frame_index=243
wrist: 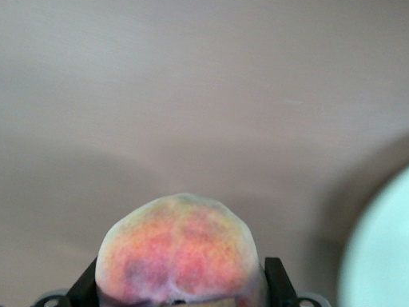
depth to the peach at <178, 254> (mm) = 113
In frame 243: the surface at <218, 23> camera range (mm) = 224
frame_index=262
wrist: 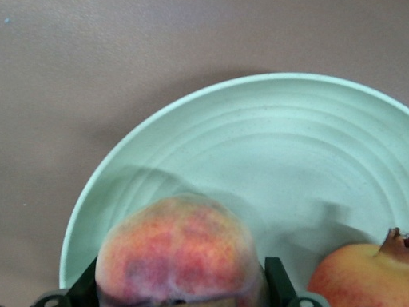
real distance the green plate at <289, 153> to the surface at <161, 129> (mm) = 71
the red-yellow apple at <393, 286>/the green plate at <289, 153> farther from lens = green plate
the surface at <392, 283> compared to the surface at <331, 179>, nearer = surface at <392, 283>
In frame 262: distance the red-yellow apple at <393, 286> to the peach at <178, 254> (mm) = 97
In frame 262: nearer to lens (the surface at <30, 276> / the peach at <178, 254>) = peach at <178, 254>
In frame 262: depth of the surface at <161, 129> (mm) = 151
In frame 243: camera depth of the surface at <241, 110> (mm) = 231
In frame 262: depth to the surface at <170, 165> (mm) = 168
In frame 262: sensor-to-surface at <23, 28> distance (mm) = 158
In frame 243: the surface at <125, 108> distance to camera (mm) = 234
